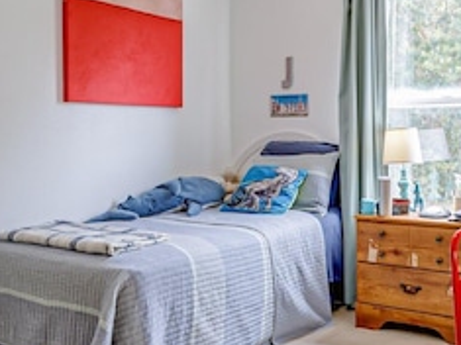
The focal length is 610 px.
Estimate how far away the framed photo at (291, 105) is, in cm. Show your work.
Edge pixels: (270, 105), (308, 105)
Actual span ≈ 27.8 cm
Span in the image = 308 - 270 = 38 px
Distance = focal length * actual span / span in the image = 610 * 27.8 / 38 = 446.3 cm
